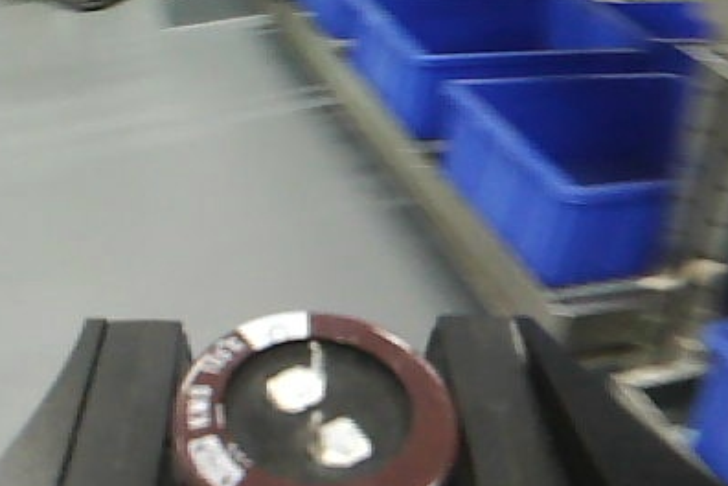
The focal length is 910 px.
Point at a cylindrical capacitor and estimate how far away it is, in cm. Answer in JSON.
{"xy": [317, 429], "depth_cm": 10.2}
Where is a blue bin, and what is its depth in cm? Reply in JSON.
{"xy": [567, 194], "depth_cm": 115.4}
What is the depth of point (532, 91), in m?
1.462
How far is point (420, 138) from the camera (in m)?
1.562
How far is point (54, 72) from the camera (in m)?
2.631
